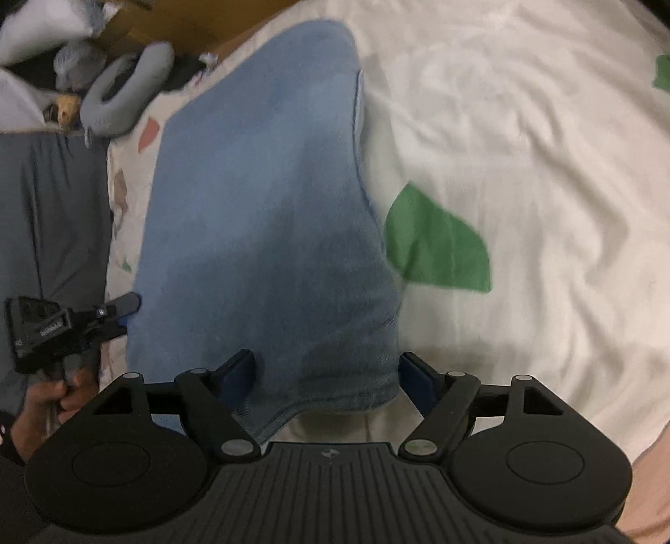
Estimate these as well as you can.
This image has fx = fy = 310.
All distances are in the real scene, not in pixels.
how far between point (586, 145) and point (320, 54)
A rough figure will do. about 19 cm
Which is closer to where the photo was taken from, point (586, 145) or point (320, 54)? point (586, 145)
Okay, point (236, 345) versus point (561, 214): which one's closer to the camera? point (561, 214)
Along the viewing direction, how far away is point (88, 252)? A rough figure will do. about 62 cm
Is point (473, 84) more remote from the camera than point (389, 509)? yes
